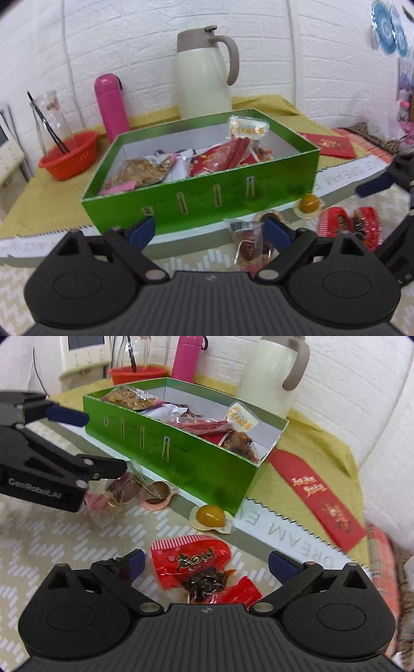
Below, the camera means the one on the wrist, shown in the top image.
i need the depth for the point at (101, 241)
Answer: roughly 8.4 centimeters
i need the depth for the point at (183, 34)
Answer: roughly 34.3 centimeters
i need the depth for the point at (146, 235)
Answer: roughly 12.3 centimeters
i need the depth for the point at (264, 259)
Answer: roughly 15.9 centimeters
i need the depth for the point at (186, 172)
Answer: roughly 24.3 centimeters
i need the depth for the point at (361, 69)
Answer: roughly 56.3 centimeters
